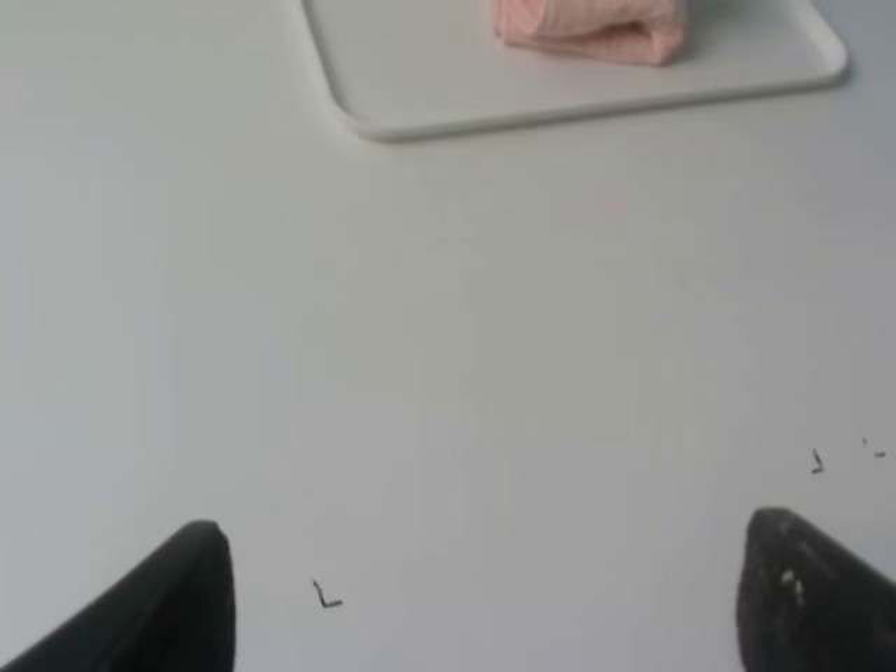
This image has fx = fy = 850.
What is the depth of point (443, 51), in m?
0.59
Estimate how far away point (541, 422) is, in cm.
42.7
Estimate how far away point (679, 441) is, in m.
0.43
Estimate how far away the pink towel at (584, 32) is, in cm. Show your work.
True size ≈ 12.9 cm
Edge pixels: (494, 32), (685, 32)
Size in pixels = 685 - 494 = 191 px
Depth = focal length × true size / size in pixels = 850 × 12.9 / 191 = 57.4 cm
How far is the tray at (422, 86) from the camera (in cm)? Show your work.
True size ≈ 37.8 cm
Edge pixels: (325, 70), (846, 70)
Size in pixels = 846 - 325 = 521 px
Depth = focal length × true size / size in pixels = 850 × 37.8 / 521 = 61.7 cm
